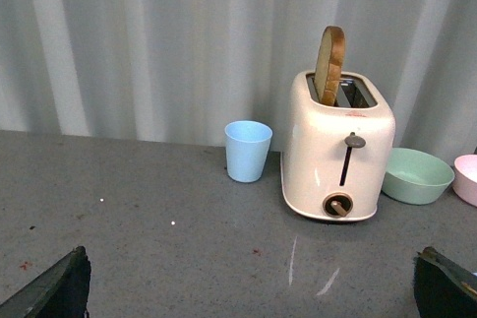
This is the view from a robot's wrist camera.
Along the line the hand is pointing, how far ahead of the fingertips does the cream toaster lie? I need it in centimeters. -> approximately 36.7 centimetres
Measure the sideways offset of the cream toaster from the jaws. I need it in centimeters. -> right: 14.6 centimetres
